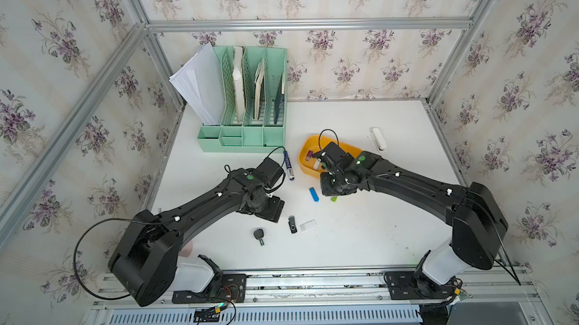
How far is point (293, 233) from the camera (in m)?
0.846
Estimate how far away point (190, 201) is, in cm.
50.5
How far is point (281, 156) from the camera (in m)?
1.047
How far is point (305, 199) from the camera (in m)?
0.921
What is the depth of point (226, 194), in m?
0.540
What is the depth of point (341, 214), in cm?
89.1
